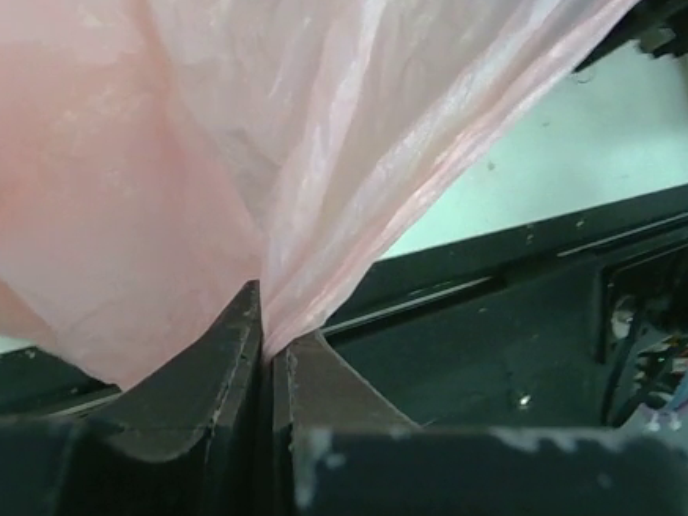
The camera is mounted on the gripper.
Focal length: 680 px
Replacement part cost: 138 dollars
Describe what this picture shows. A dark gripper pinches a thin, crinkled pink sheet of plastic above a pale surface with a dark edge.
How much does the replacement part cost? The replacement part costs 138 dollars.
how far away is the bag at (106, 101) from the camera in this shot Its depth is about 22.0 cm.
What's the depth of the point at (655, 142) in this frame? Depth: 47.8 cm.
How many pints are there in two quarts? Four pints
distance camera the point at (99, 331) Looks like 22.8 cm.
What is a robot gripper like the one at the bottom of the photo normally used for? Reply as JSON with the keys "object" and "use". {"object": "gripper", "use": "grasping and holding things"}
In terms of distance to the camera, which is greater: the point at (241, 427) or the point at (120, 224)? The point at (120, 224) is more distant.
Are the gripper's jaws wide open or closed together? The jaws are closed together.
